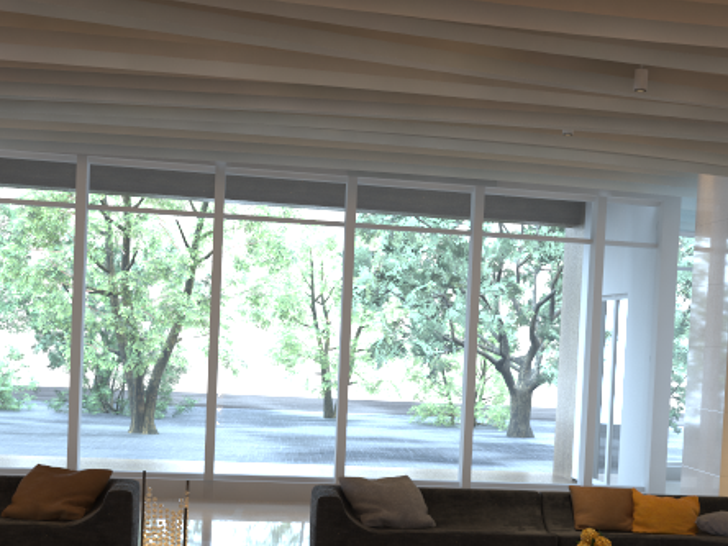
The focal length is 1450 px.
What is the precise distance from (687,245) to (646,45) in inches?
477

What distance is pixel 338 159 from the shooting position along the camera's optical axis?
15.3 m

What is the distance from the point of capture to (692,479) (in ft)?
47.4

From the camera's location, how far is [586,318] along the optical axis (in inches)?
641

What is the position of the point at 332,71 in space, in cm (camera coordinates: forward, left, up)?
(1021, 20, 136)

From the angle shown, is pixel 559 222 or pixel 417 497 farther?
pixel 559 222

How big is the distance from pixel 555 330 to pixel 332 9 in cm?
855

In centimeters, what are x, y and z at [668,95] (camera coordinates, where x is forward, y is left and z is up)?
(976, -204, 120)

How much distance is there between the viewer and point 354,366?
16.0m

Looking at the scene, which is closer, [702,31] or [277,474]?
[702,31]

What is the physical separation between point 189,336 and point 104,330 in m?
0.87

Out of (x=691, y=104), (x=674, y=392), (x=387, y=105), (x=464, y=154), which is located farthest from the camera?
(x=674, y=392)

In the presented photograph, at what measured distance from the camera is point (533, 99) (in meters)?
10.4

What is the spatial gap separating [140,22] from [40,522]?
13.2 ft

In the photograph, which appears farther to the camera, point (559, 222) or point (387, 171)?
point (559, 222)

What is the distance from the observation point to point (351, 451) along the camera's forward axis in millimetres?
16005

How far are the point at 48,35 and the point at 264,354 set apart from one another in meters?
6.40

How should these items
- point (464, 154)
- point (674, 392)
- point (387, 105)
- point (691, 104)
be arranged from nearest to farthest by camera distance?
point (691, 104)
point (387, 105)
point (464, 154)
point (674, 392)

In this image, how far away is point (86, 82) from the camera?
11.6 metres

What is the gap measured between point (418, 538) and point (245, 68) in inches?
144

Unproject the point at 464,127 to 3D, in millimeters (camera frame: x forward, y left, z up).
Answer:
(12380, -852, 1217)

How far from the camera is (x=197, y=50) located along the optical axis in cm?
1016

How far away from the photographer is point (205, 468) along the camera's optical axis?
15.6 metres
